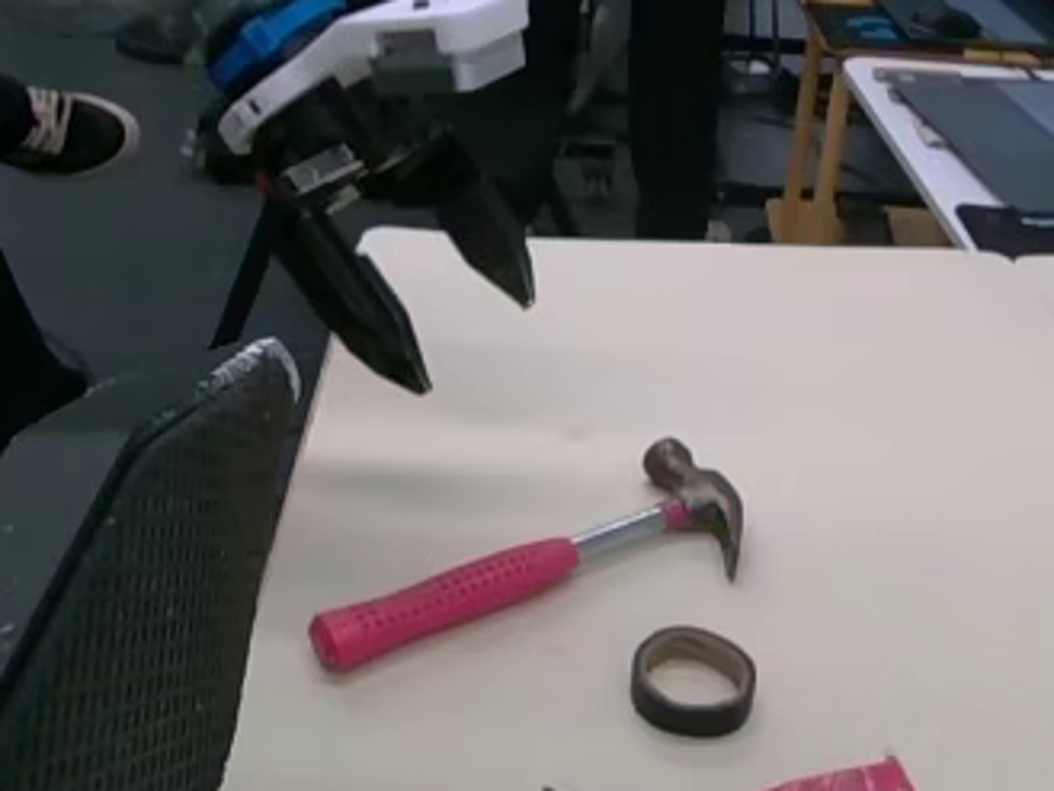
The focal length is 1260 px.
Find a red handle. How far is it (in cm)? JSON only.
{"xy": [354, 632], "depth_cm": 43.0}
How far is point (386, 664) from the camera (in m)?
0.435
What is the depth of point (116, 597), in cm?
6.9
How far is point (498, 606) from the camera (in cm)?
45.7
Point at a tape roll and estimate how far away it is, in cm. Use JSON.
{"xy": [680, 645], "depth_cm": 44.0}
